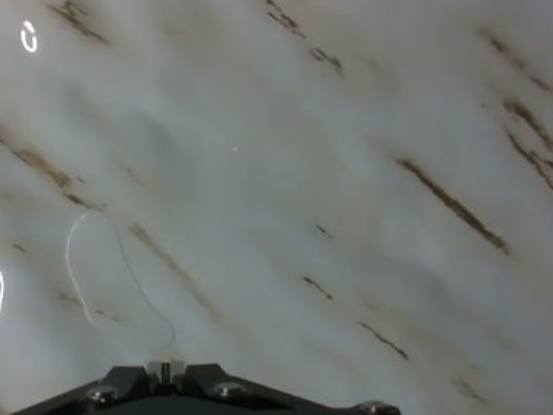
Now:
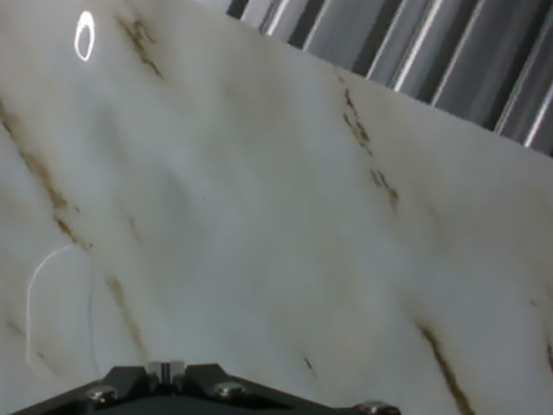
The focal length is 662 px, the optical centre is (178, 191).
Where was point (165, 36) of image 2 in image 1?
[95, 5]
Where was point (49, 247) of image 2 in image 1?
[70, 221]
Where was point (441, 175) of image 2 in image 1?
[369, 31]
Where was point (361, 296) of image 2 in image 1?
[342, 157]
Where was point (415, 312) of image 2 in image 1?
[391, 152]
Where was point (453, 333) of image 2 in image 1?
[428, 156]
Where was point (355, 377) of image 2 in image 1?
[363, 224]
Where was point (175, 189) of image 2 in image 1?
[155, 130]
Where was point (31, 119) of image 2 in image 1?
[11, 120]
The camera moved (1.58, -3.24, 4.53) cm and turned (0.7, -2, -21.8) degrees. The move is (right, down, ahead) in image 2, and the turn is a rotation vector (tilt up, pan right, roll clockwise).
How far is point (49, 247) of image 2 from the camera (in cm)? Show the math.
In image 1: (70, 221)
Lens distortion: small
Corrected for the turn = (70, 221) rotated by (-0.7, 2, 21.8) degrees = (88, 191)
Parallax in y = 191 - 247 = -56 px
Pixels from centre = 191 - 191 = 0 px
Depth = (focal length * move down - pixels from centre * move ahead) / parallax = (662 * (-3.24) - 0 * 4.53) / (-56) = (-2144.88 - 0) / (-56) = -2144.88 / (-56) = 38.3 cm
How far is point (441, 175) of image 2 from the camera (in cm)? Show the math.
In image 1: (369, 31)
Lens distortion: small
Corrected for the turn = (369, 31) rotated by (-0.7, 2, 21.8) degrees = (438, 125)
Parallax in y = 125 - 175 = -50 px
Pixels from centre = 125 - 191 = -66 px
Depth = (focal length * move down - pixels from centre * move ahead) / parallax = (662 * (-3.24) - (-66) * 4.53) / (-50) = (-2144.88 - (-298.98)) / (-50) = -1845.9 / (-50) = 36.9 cm
